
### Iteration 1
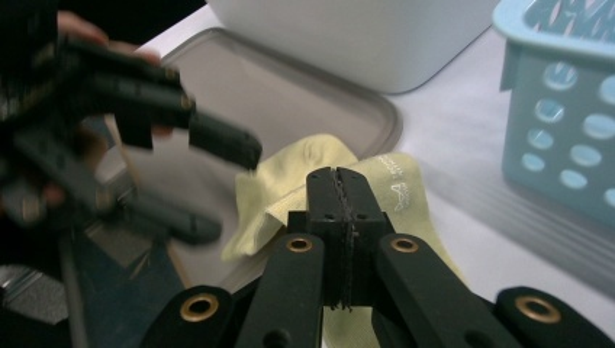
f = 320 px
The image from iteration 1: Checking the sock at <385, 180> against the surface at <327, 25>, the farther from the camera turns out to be the surface at <327, 25>.

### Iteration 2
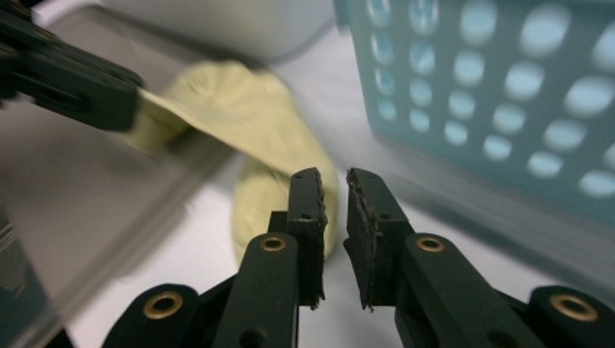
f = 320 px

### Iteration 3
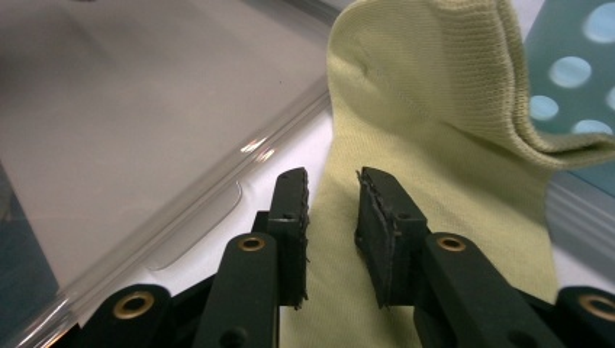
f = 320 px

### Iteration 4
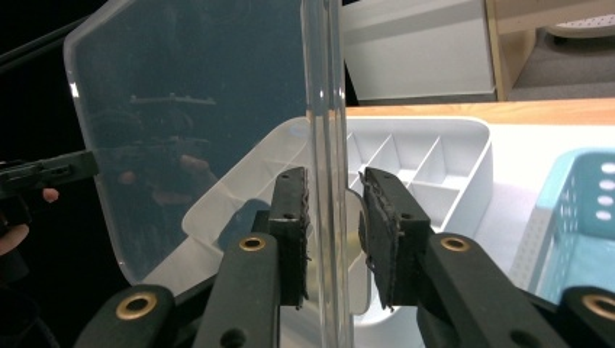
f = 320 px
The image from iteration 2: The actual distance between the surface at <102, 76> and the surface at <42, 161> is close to 117 millimetres.
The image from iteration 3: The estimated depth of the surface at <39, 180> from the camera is 138 millimetres.
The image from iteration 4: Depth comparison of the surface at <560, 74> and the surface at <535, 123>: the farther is the surface at <560, 74>.
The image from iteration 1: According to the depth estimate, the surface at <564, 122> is 109 millimetres from the camera.
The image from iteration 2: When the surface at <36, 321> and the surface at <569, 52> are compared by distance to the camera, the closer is the surface at <569, 52>.
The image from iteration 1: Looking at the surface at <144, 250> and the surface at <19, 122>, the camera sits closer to the surface at <19, 122>.
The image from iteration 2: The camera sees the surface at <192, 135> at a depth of 186 millimetres.
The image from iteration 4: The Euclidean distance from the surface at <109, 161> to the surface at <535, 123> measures 497 millimetres.
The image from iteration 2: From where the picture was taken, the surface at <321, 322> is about 113 millimetres away.
